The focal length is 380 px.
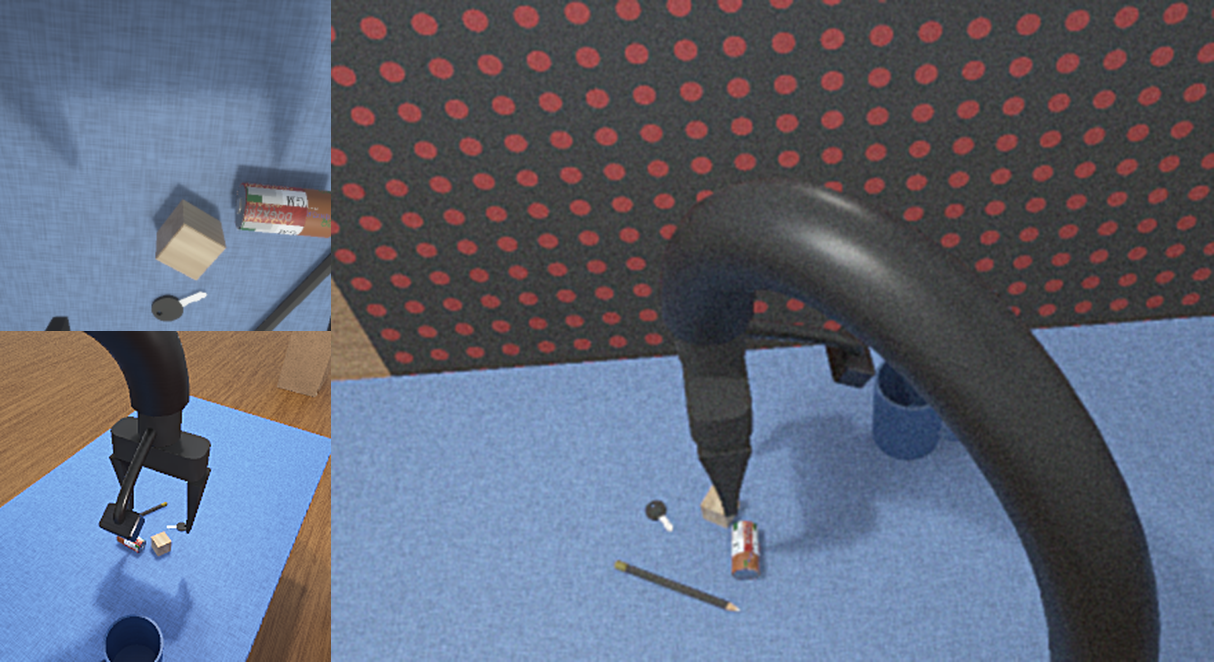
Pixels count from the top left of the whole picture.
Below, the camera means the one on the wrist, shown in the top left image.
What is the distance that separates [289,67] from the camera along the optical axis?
7.54 inches

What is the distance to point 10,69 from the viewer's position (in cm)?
19.3

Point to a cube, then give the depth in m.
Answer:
[190,241], 0.198 m

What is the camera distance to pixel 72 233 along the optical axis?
23.0 centimetres

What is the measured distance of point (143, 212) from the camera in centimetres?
22.3

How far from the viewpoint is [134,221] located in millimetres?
226

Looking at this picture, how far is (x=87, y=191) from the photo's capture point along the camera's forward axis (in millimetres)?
219

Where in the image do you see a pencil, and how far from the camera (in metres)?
(304,289), 0.235 metres

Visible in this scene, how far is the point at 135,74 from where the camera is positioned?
0.635 ft

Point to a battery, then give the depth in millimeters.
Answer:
(287, 210), 194 millimeters

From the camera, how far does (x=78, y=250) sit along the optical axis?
0.770 feet

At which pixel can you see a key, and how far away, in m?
(173, 306), 0.248 m
